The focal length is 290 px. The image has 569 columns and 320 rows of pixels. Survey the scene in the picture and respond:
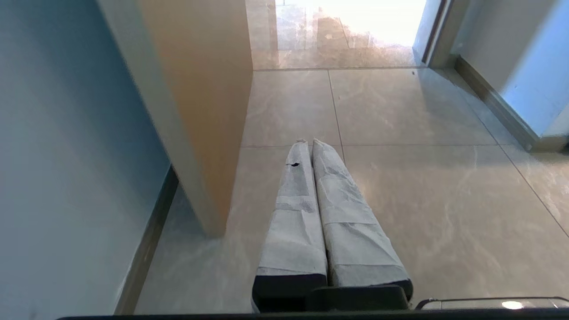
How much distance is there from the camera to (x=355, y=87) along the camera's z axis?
4.708ft

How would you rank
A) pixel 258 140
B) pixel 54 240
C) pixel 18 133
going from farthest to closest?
pixel 258 140 > pixel 54 240 > pixel 18 133

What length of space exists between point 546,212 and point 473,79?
74.9 cm

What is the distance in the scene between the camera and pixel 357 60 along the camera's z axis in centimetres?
163.8

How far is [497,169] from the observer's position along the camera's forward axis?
3.391 feet

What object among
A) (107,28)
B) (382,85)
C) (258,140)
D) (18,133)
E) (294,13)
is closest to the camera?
(18,133)

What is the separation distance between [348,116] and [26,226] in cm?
111.1

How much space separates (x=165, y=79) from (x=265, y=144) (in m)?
0.687

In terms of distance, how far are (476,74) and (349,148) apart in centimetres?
79.4

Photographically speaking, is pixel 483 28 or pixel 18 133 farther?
pixel 483 28

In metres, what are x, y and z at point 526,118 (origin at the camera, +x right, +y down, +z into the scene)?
(0.918, -0.173, 1.094)

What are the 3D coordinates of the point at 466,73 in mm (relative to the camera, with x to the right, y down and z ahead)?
(910, -457, 1443)

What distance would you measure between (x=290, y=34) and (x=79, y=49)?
1.537 metres

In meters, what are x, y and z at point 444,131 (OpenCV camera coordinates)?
(0.655, -0.136, 1.187)

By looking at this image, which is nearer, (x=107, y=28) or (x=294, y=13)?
(x=107, y=28)

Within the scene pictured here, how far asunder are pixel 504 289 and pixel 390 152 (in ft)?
1.779

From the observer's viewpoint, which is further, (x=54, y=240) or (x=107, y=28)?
(x=107, y=28)

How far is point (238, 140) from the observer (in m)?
1.112

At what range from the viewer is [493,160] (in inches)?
41.96

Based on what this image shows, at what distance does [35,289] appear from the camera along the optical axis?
0.470m

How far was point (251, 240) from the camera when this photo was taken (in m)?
0.862

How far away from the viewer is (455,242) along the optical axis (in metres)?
0.840

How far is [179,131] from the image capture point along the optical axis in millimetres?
568
